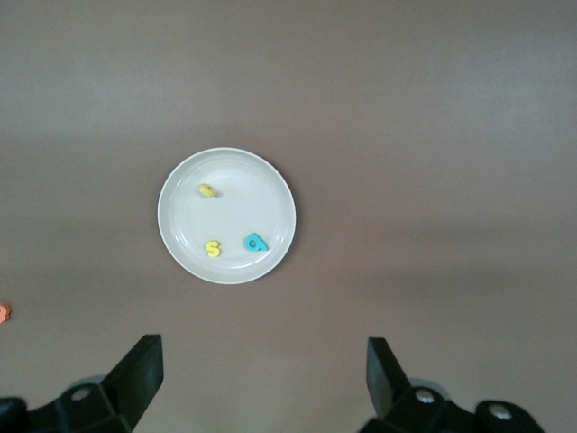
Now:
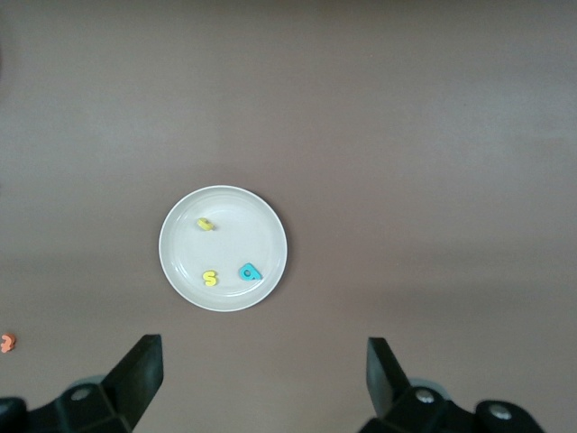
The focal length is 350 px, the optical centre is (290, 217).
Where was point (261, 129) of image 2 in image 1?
[268, 85]
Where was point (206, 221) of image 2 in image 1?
[209, 187]
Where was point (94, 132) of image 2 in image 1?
[84, 87]
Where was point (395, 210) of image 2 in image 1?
[414, 177]
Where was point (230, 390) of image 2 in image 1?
[234, 364]
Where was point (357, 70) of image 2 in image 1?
[377, 18]
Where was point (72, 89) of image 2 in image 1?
[58, 38]
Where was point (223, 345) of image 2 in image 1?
[226, 319]
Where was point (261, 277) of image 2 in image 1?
[267, 248]
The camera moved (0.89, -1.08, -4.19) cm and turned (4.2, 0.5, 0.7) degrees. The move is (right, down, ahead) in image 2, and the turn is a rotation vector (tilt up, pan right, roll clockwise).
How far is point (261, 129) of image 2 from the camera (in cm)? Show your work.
In image 1: (268, 85)
Lens distortion: small
With the camera's turn undone = (268, 85) rotated by (-4.2, -0.5, -0.7) degrees = (264, 114)
Parallax in y = 114 − 129 = -15 px
Pixels from centre = 114 − 217 = -103 px
Depth = (focal length × move down − pixels from centre × move ahead) ÷ parallax = (350 × (-1.08) − (-103) × (-4.19)) ÷ (-15) = (-378 − 431.57) ÷ (-15) = -809.57 ÷ (-15) = 54.0 cm
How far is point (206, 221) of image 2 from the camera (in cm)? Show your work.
In image 1: (209, 187)
Lens distortion: small
With the camera's turn undone = (209, 187) rotated by (-4.2, -0.5, -0.7) degrees = (206, 214)
Parallax in y = 214 − 221 = -7 px, too small to triangulate
Depth ≈ 55.3 cm
